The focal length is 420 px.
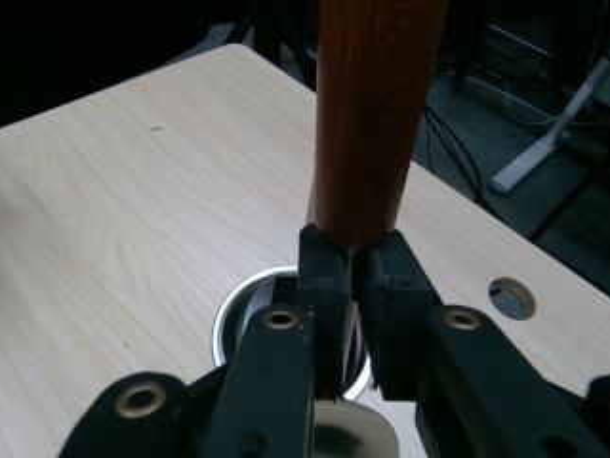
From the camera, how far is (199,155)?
19.89 inches

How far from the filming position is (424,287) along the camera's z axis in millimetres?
77

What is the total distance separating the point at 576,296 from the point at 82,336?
1.588 feet

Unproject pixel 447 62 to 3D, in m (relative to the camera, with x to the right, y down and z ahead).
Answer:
(0.646, -0.759, 1.869)

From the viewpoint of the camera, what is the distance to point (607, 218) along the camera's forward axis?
4.472 ft

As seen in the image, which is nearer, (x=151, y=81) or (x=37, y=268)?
(x=37, y=268)

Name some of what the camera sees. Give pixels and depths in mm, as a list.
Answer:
- reddish-brown wooden handle (370, 115): 71 mm

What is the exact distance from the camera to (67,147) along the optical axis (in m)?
0.49

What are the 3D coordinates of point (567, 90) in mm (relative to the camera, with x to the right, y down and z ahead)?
(1142, -602, 1778)

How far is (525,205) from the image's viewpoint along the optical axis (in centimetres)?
139.0

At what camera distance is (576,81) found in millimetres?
1757

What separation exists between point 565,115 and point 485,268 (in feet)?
4.39

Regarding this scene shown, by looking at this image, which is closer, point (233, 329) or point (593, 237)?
point (233, 329)

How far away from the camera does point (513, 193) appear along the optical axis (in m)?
1.42

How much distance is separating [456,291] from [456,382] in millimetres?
385

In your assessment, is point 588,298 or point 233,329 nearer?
point 233,329

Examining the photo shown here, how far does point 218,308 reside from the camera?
38.6cm

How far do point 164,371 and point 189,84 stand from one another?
0.41 m
